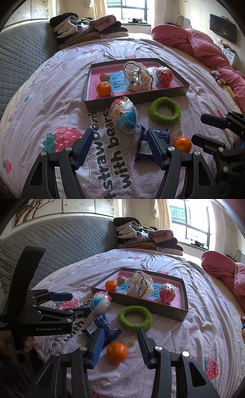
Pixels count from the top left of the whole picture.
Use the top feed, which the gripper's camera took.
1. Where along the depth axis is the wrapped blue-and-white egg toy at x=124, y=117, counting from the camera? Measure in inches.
Approximately 5.9 inches.
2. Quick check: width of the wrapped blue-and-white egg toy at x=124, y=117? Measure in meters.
Maybe 0.045 meters.
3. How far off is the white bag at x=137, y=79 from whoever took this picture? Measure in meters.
I'd estimate 0.248 meters.
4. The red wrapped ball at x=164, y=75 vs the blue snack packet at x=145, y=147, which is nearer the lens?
Pretty sure it's the blue snack packet.
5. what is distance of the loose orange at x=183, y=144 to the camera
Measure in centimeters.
Somewhere near 13.3 centimeters.
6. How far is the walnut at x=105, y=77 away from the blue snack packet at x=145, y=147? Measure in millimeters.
Roughly 231 millimeters.
